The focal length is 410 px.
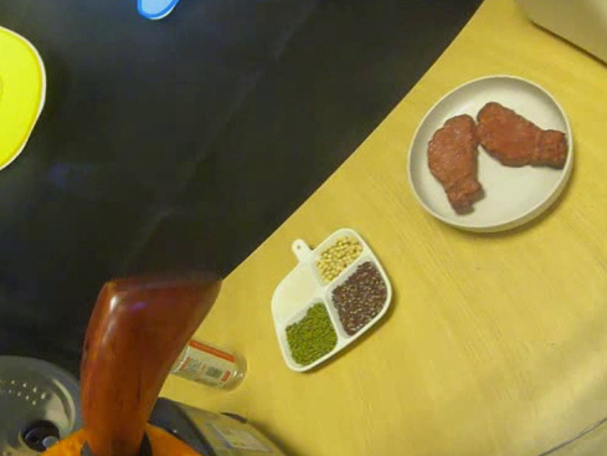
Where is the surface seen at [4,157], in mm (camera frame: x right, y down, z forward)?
(-473, -148, 511)

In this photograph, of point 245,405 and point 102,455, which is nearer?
point 102,455

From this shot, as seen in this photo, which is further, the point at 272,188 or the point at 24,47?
the point at 272,188

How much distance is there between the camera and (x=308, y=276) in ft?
1.854

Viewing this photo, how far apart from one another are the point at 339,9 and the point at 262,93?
0.704ft

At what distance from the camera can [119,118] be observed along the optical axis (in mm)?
551

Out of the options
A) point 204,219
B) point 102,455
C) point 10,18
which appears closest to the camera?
point 102,455

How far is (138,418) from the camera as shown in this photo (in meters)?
0.092

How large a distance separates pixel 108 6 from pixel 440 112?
0.488m

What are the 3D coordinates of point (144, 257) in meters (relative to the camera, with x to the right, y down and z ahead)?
(-0.294, 0.063, 0.697)

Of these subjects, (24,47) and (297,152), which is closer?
(24,47)

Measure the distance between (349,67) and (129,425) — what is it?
2.090 ft

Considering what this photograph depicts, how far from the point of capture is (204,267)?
73.9cm

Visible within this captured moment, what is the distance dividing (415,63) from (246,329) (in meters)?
0.584

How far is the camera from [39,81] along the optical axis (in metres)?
0.477

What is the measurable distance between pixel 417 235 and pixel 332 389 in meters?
0.222

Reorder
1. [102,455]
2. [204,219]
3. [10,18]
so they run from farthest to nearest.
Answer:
[204,219] → [10,18] → [102,455]

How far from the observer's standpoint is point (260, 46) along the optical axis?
0.554m

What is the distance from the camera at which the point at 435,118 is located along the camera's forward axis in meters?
0.503

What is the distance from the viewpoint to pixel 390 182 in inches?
22.05

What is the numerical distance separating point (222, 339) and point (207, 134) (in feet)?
1.254

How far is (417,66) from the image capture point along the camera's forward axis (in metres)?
0.633

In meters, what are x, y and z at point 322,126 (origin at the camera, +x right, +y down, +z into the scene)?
(0.042, -0.185, 0.646)
